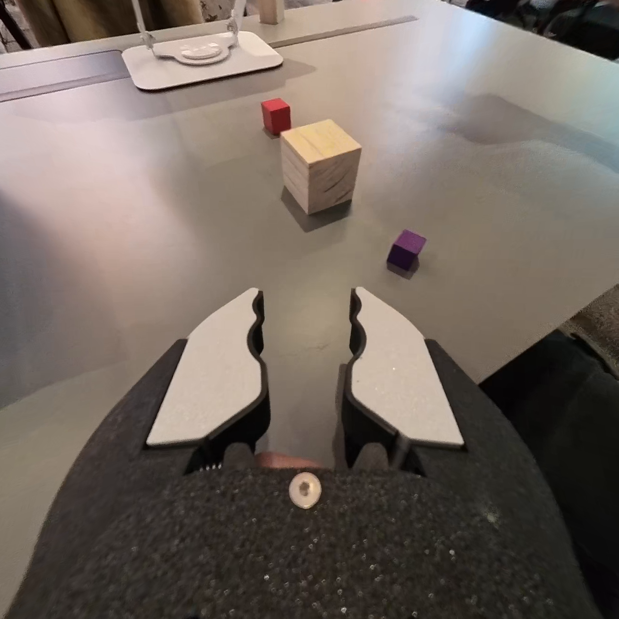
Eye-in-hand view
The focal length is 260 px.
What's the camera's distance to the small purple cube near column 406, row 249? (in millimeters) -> 198 millimeters
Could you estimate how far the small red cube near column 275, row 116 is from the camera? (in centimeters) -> 29.7 centimeters
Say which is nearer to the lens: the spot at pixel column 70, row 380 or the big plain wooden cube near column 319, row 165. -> the spot at pixel column 70, row 380
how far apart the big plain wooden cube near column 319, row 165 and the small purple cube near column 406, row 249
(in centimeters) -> 9.5 centimeters
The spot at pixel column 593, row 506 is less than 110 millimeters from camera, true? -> no
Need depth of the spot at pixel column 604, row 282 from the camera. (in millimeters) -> 209 millimeters
